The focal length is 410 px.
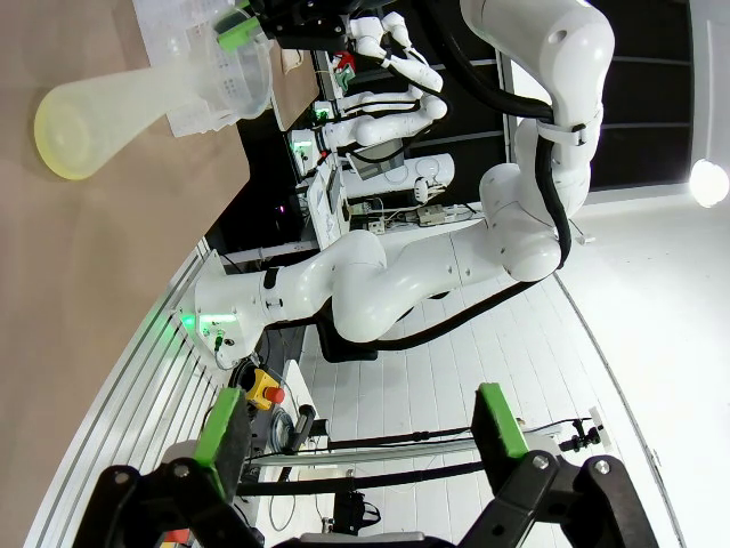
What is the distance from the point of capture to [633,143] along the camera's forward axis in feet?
13.741

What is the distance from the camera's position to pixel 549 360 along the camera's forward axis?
2993 mm

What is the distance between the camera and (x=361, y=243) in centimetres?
79.8

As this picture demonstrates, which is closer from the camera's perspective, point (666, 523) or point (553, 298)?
point (666, 523)

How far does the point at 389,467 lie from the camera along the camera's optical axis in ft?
7.925

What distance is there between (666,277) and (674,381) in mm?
1302

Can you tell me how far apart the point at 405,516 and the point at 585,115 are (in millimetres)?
2510

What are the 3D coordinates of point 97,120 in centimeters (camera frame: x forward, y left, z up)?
(31.3, 25.2, 15.2)

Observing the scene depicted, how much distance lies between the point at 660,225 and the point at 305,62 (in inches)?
165.91

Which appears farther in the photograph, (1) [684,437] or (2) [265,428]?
(1) [684,437]

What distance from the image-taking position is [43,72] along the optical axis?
28.8cm

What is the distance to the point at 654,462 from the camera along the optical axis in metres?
2.011

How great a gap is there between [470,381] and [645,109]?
157.41 inches

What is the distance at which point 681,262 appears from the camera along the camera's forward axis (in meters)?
3.356

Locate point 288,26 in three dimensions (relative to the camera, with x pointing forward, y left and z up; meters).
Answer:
(0.281, 0.060, 0.202)

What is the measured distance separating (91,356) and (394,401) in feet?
9.422

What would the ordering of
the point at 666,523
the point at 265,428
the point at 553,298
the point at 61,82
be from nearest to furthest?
the point at 61,82
the point at 265,428
the point at 666,523
the point at 553,298

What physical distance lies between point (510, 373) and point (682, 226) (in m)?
3.023

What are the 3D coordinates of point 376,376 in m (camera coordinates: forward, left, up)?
(3.302, -0.111, -0.772)

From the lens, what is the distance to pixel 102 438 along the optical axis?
19.03 inches

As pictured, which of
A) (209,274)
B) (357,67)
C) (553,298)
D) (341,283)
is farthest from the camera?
(357,67)

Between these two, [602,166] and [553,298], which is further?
[602,166]

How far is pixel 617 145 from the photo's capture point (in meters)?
4.238
